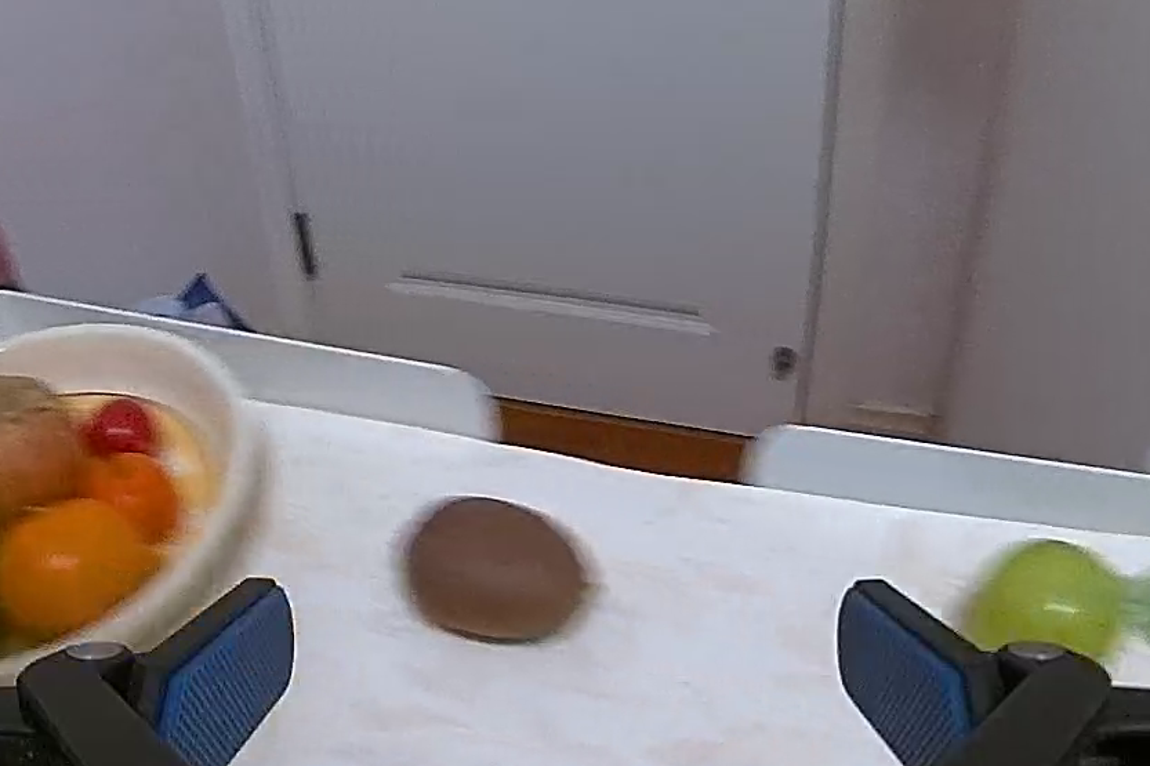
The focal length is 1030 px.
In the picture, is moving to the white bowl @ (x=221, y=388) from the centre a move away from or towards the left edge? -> towards
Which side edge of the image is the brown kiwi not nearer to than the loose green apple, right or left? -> right
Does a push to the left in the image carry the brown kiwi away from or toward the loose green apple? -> away from
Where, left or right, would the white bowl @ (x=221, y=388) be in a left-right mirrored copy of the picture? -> right
